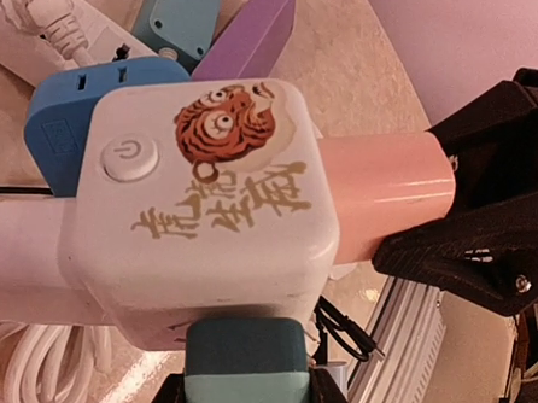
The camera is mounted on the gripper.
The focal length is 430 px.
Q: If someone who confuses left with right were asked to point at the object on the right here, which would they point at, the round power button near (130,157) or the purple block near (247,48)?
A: the round power button
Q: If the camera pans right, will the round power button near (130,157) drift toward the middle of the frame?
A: no
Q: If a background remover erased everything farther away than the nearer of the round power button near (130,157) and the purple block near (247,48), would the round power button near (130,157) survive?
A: yes
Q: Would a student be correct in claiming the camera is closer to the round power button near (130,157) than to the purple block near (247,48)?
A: yes
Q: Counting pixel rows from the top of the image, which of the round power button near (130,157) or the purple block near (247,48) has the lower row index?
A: the purple block
